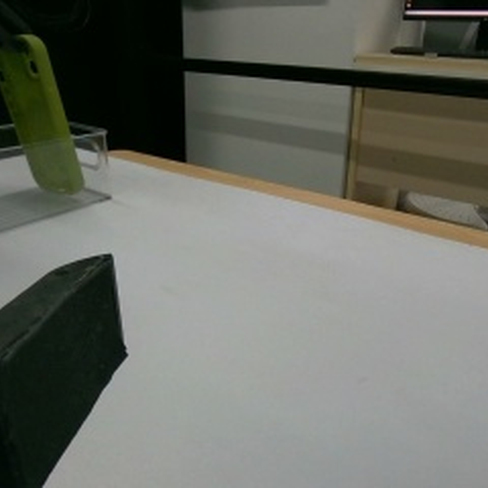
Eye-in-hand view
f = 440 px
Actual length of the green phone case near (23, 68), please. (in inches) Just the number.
5.3

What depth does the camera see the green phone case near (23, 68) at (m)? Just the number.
0.415

